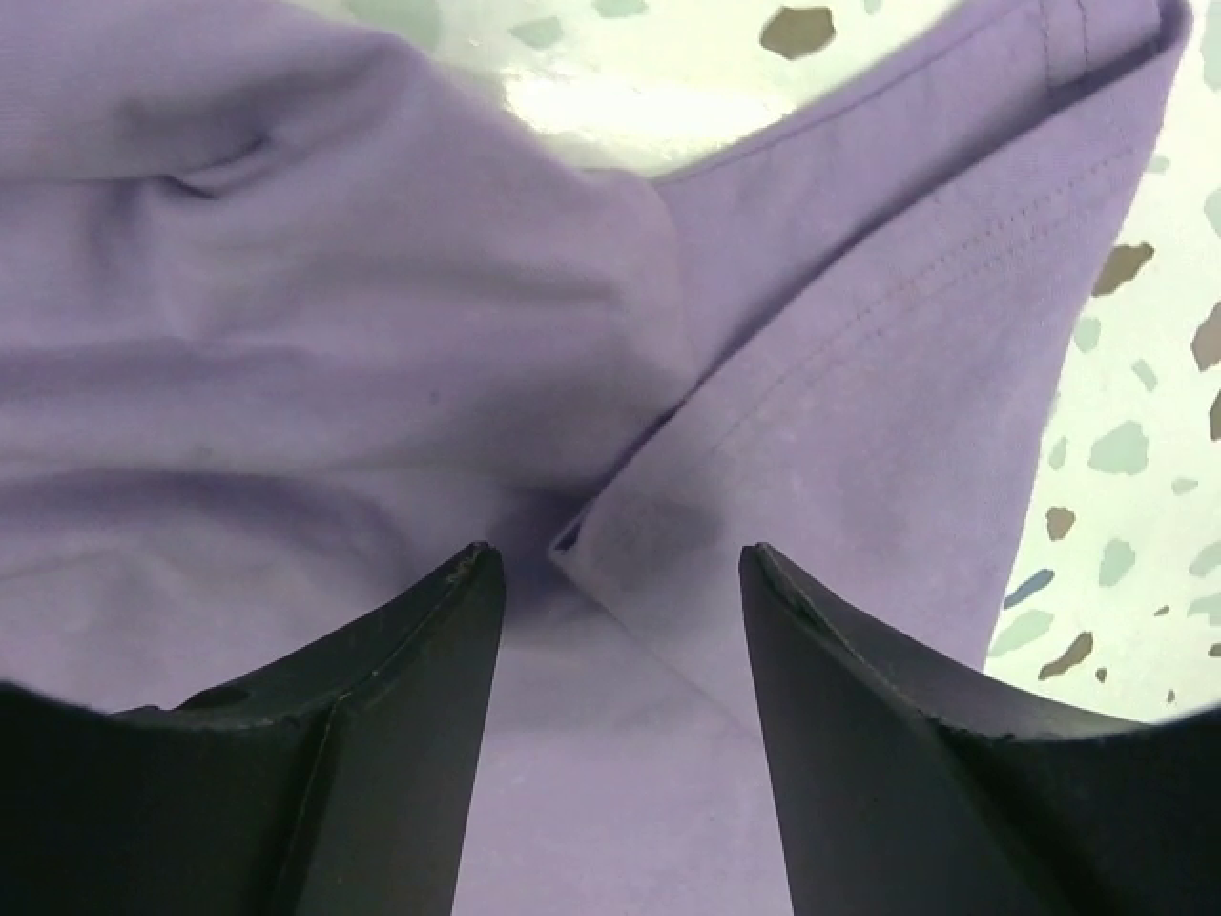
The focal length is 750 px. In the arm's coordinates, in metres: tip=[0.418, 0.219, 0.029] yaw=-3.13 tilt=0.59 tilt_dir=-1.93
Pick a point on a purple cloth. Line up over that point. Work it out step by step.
Purple cloth: pixel (329, 334)
Where the gripper would land: (607, 538)
Gap right in the picture ≈ -0.050 m
Gap up in the picture ≈ 0.046 m
Picture right, in the arm's axes = (cos(yaw), sin(yaw)) = (cos(-3.13), sin(-3.13)) = (-1.000, -0.012)
Picture up, in the arm's axes = (-sin(yaw), cos(yaw)) = (0.012, -1.000)
Move = gap right × picture right + gap up × picture up = -0.050 × (-1.000, -0.012) + 0.046 × (0.012, -1.000) = (0.051, -0.045) m
New position = tip + move = (0.418, 0.219) + (0.051, -0.045) = (0.469, 0.174) m
Length of the move = √(0.051² + (-0.045)²) = 0.068 m
Lined up before moving (within 0.02 m)? 0.068 ≥ 0.02, so no
